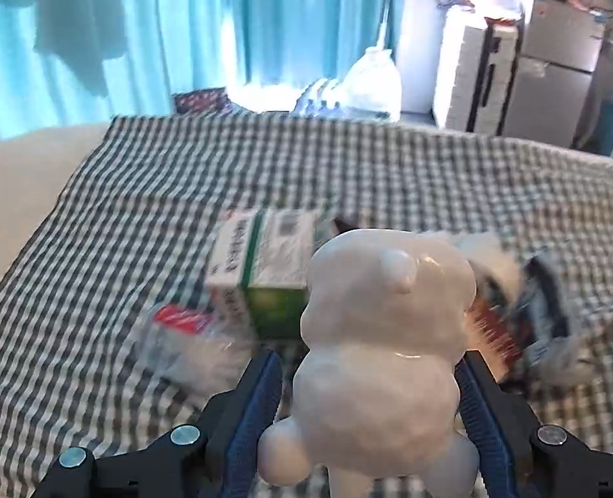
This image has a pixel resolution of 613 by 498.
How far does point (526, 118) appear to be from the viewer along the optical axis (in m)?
1.614

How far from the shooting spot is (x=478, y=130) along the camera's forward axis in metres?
1.705

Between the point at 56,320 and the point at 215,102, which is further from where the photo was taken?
the point at 215,102

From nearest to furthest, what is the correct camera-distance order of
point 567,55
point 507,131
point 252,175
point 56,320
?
point 56,320, point 252,175, point 567,55, point 507,131

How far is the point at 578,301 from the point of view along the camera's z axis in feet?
1.142

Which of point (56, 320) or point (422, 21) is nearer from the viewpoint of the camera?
point (56, 320)

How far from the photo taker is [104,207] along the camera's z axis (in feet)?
1.567

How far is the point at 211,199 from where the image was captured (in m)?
0.476

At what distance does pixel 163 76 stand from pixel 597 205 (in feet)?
4.794

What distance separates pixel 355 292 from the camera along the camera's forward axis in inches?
3.50

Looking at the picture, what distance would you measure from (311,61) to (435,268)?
2.269 metres

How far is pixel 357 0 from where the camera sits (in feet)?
5.909

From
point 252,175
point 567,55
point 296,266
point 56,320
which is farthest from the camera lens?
point 567,55

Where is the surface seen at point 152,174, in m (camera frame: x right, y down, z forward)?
(-0.217, -0.102, 0.521)

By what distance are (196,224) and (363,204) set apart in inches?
7.66

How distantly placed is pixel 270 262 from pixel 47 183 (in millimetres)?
466

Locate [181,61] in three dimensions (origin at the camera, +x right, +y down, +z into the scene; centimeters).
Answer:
(-60.4, -86.2, 165.6)

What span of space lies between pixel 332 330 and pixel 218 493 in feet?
0.149

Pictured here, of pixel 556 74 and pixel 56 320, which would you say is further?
pixel 556 74

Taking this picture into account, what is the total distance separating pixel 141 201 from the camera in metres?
0.480

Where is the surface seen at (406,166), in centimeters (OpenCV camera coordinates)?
(13.1, -11.0, 51.2)

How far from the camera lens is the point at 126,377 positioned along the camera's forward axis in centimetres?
30.6

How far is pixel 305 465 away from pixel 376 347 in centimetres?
3.5
